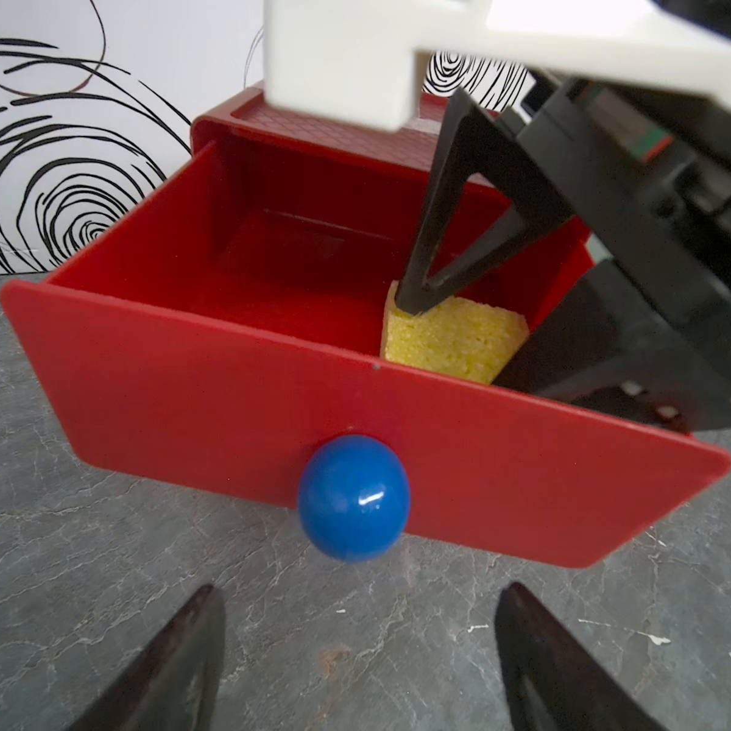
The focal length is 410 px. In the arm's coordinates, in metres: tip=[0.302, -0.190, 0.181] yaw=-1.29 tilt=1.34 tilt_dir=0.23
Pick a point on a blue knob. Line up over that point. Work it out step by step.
Blue knob: pixel (352, 493)
Where the gripper would land: below the image
Error right in the image ~ -0.004 m
Error up in the image ~ 0.017 m
Image right, in the arm's axes = (cos(yaw), sin(yaw)) = (cos(-1.29), sin(-1.29)) = (0.277, -0.961)
Image up, in the arm's axes = (-sin(yaw), cos(yaw)) = (0.961, 0.277)
Move = error right * image right + error up * image up = -0.004 * (0.277, -0.961) + 0.017 * (0.961, 0.277) = (0.015, 0.009) m
New position = tip + move = (0.302, -0.190) + (0.015, 0.009) = (0.317, -0.181) m
Length of the move = sqrt(0.015**2 + 0.009**2) = 0.017 m
Already lined up (within 0.02 m)? 0.017 < 0.02, so yes
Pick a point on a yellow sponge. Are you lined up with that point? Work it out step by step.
Yellow sponge: pixel (462, 341)
Where the gripper would land: below the image
Error right in the image ~ 0.048 m
Error up in the image ~ 0.109 m
Image right, in the arm's axes = (cos(yaw), sin(yaw)) = (cos(-1.29), sin(-1.29)) = (0.277, -0.961)
Image up, in the arm's axes = (-sin(yaw), cos(yaw)) = (0.961, 0.277)
Move = error right * image right + error up * image up = 0.048 * (0.277, -0.961) + 0.109 * (0.961, 0.277) = (0.118, -0.016) m
New position = tip + move = (0.302, -0.190) + (0.118, -0.016) = (0.420, -0.206) m
Length of the move = sqrt(0.118**2 + (-0.016)**2) = 0.119 m
Lined up (within 0.02 m)? 0.119 >= 0.02, so no
